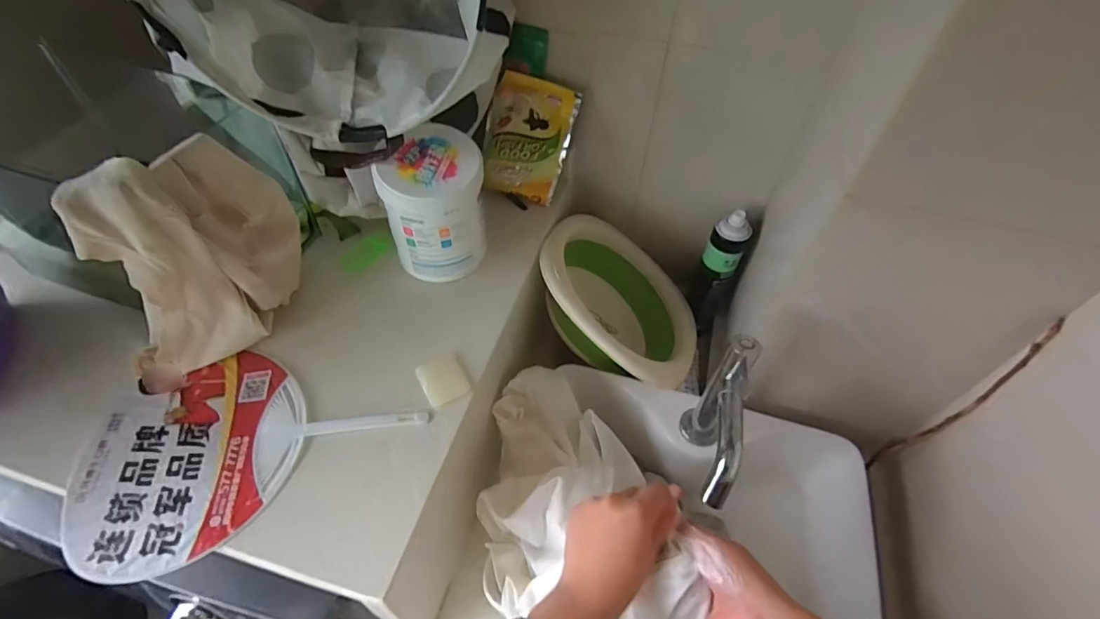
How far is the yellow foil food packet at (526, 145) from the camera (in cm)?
66.1
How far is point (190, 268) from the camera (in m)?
0.454
